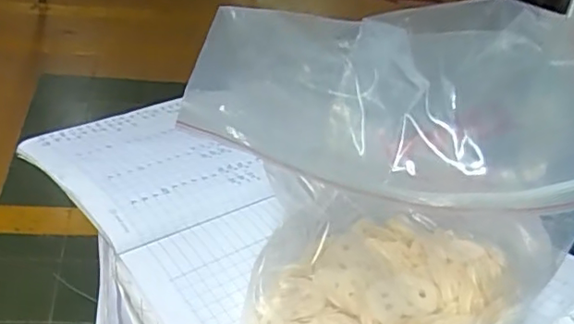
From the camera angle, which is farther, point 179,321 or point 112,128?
point 112,128

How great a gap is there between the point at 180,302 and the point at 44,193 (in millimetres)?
1249

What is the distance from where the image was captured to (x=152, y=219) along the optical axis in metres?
0.364

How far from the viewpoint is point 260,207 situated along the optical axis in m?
0.399

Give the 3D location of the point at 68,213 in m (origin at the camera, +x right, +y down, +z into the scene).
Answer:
(-0.557, 0.130, 1.422)

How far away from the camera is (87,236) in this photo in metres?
1.369

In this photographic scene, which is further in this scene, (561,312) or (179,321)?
(561,312)

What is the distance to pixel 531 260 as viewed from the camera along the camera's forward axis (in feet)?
1.162

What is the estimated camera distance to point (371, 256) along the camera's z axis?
353 millimetres

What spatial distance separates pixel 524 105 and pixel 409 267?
105 millimetres

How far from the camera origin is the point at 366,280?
340mm

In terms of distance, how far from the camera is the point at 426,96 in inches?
11.78

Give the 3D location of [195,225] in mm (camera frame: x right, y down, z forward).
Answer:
(-60, 41, 371)

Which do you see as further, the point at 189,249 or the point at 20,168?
the point at 20,168

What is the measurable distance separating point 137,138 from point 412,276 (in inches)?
8.93

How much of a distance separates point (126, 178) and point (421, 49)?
20.1 cm

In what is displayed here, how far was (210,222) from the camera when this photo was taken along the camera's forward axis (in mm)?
378

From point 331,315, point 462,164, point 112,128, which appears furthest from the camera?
point 112,128

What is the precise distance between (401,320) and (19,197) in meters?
1.359

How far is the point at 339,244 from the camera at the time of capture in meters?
0.357

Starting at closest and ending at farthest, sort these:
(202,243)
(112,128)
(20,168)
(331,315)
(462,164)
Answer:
(462,164)
(331,315)
(202,243)
(112,128)
(20,168)

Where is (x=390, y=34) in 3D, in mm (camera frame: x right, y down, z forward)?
(53, -66, 333)

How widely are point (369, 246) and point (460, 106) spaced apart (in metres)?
0.102
